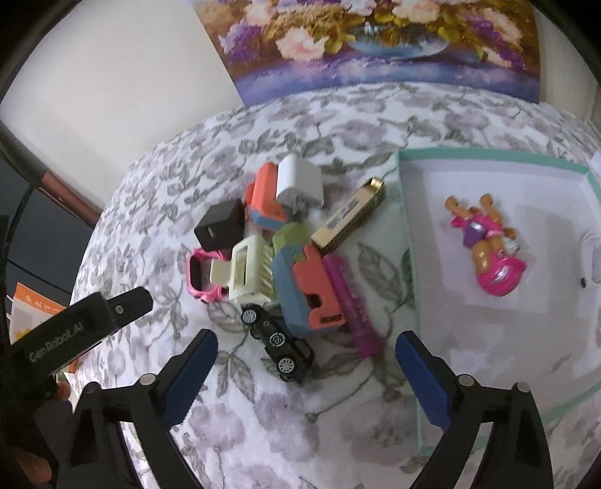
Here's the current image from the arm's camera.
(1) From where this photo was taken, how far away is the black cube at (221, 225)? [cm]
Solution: It's roughly 20.0 centimeters from the lens.
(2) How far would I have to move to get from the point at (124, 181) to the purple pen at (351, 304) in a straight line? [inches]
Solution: About 28.6 inches.
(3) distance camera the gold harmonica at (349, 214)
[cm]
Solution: Its depth is about 18.1 centimeters.
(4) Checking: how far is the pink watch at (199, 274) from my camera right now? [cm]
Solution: 23.0 centimeters, roughly.
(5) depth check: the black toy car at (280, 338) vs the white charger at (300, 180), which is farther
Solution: I think the white charger.
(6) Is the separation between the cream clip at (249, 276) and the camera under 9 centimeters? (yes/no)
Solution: No.
